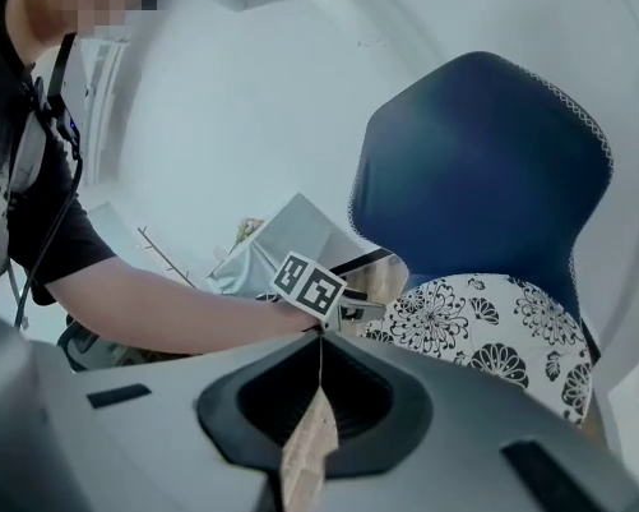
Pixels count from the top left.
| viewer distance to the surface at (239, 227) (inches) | 53.8 |
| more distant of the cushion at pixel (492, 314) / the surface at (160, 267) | surface at (160, 267) |
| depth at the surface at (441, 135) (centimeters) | 25.2 |
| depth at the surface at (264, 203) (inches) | 57.5 |
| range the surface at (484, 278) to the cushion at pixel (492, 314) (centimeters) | 7.9 |
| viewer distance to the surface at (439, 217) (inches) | 12.8 |
